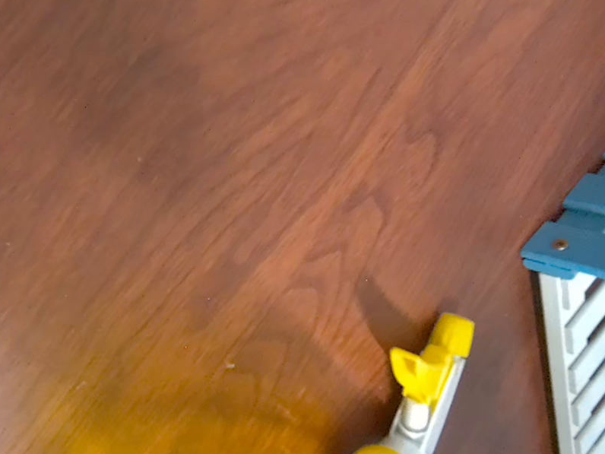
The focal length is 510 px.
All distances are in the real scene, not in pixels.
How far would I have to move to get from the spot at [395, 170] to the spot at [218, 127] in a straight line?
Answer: Around 8.0 cm
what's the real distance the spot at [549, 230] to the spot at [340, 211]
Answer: Around 13.5 cm
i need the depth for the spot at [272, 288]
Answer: Around 17.3 cm
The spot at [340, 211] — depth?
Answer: Around 18.7 cm
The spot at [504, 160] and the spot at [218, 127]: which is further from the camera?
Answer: The spot at [504, 160]
